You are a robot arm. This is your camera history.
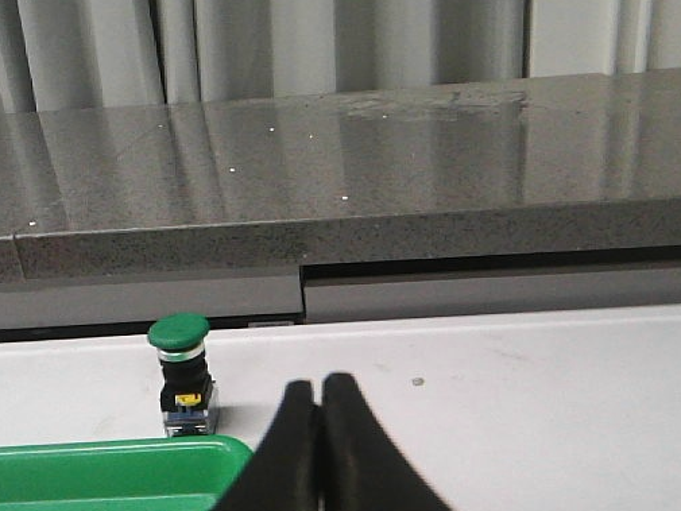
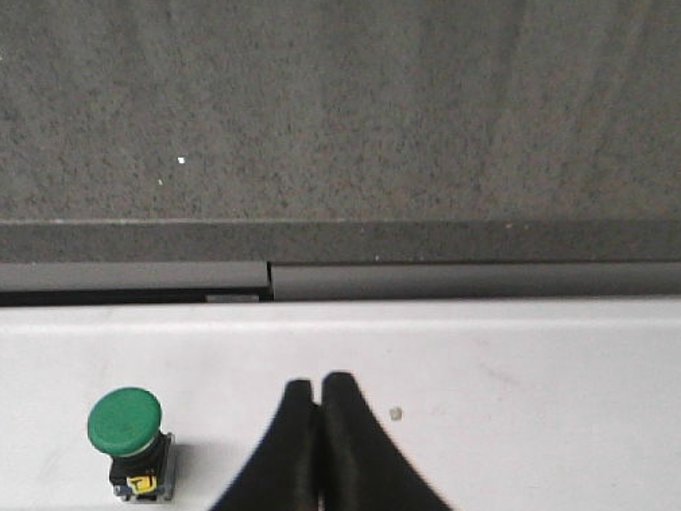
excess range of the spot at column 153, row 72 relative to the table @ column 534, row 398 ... 9 cm
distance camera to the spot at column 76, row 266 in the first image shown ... 53 cm
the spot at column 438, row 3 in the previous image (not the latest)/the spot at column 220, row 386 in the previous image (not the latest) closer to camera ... the spot at column 220, row 386 in the previous image (not the latest)
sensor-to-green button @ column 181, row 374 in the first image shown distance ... 41 cm
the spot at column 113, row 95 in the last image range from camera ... 51 cm
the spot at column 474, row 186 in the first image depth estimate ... 57 cm
